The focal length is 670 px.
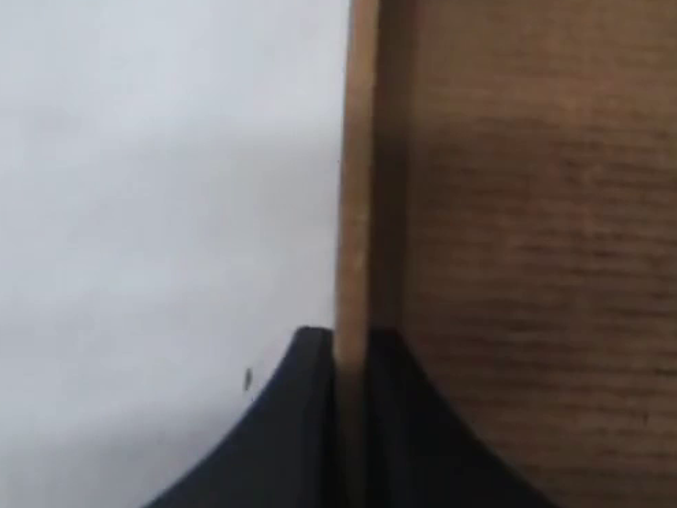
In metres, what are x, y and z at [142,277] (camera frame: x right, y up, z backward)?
(-0.043, -0.005, -0.151)

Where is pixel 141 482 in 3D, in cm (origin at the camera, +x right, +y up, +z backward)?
(-4.1, -4.7, -14.5)

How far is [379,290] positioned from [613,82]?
6.6cm

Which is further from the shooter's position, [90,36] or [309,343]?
[90,36]

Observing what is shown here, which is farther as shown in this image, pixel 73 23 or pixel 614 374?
pixel 73 23

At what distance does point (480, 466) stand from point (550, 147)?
3.12 inches

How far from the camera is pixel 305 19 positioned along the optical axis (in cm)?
16.1

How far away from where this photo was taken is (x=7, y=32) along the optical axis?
156 millimetres

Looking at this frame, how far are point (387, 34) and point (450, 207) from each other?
39mm

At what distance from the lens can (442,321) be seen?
5.09 inches

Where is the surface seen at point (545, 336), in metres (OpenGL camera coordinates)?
(0.039, -0.015, -0.130)

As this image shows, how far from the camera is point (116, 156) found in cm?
15.4

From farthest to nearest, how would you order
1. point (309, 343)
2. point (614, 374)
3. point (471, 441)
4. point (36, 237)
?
point (36, 237)
point (614, 374)
point (309, 343)
point (471, 441)

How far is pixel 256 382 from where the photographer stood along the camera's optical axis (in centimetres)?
14.9

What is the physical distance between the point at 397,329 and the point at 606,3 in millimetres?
84

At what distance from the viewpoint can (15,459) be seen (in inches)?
5.68

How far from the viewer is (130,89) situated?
0.512 feet

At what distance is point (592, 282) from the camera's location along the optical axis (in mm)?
132

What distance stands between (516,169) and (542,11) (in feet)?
0.118

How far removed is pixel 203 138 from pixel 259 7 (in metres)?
0.036

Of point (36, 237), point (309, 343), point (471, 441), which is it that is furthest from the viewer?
point (36, 237)

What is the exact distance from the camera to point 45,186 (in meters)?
0.152

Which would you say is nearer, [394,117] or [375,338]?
[375,338]
